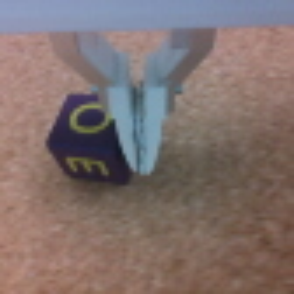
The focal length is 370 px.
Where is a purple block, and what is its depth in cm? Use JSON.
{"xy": [85, 141], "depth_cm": 16.9}
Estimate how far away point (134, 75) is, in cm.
24.7
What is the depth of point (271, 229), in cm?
17.4
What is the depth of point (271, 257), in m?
0.166
